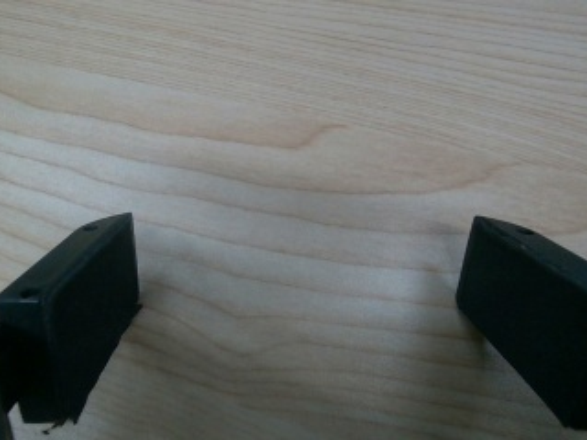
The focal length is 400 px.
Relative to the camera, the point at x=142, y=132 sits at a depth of 12 cm.
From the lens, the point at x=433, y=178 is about 12 cm away.
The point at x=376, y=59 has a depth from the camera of 14 cm.
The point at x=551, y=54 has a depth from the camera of 15 cm.
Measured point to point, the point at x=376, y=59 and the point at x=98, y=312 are 12 cm apart.
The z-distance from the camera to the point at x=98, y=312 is 7 cm.
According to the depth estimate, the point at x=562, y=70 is 15 cm from the camera.
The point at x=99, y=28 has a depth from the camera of 14 cm.
